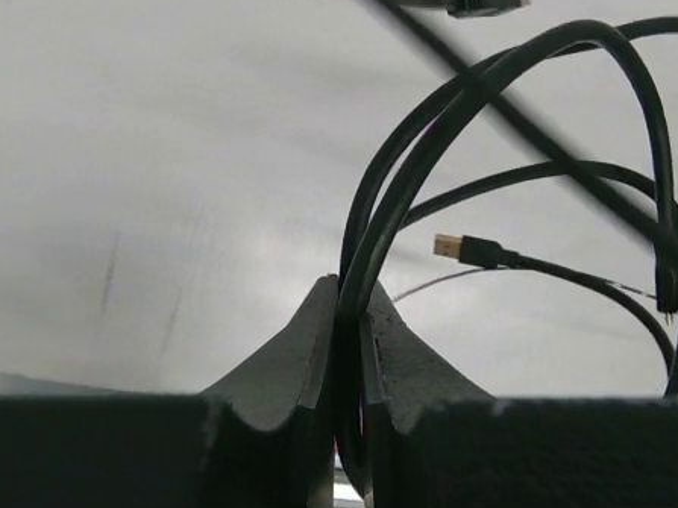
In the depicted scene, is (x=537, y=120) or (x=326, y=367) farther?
(x=537, y=120)

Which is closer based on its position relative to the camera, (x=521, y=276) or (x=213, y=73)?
(x=213, y=73)

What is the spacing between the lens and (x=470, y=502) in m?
0.031

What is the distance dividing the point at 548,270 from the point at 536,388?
3.25 inches

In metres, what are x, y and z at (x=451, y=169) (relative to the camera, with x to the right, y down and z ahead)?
(0.074, -0.057, 0.404)

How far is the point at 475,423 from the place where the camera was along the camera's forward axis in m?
0.033

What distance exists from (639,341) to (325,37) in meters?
0.310

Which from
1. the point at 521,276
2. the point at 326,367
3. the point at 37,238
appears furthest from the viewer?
the point at 521,276

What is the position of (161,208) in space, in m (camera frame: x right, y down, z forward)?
(-0.112, -0.028, 0.368)

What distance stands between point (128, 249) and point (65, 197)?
4.7 centimetres

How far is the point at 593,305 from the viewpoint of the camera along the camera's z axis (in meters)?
0.424

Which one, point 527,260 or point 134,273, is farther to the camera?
point 527,260

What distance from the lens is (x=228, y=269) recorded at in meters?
0.377

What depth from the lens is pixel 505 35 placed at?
413 mm

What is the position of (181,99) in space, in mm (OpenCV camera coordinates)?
(-101, -96, 369)

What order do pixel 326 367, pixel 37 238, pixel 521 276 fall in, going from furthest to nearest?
1. pixel 521 276
2. pixel 37 238
3. pixel 326 367

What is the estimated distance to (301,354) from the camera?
9.4 cm

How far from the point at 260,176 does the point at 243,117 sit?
39mm

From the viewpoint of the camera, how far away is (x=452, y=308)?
40.4 cm

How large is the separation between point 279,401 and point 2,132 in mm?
347

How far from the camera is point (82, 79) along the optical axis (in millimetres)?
357

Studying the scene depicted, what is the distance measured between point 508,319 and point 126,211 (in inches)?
10.28

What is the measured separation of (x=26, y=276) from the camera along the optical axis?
355mm
